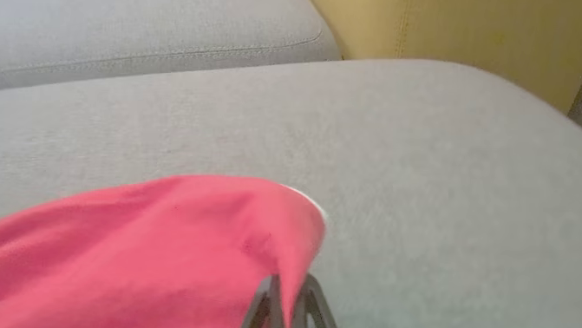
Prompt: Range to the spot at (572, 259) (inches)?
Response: 7.9 in

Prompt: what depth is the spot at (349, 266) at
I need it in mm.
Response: 188 mm

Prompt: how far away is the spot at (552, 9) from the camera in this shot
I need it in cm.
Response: 55.1 cm

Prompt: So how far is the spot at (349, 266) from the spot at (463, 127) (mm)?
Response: 163 mm

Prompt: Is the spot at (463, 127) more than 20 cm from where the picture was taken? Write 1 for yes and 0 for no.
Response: 1

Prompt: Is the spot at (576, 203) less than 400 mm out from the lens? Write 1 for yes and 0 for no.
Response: 1

